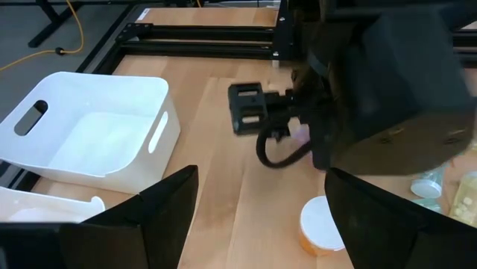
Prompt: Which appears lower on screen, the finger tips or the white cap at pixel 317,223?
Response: The white cap at pixel 317,223 is lower in the frame.

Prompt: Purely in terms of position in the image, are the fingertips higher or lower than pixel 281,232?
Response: In the image, the fingertips appear higher than pixel 281,232.

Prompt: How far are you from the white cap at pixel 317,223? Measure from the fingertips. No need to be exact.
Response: 126 millimeters, roughly.

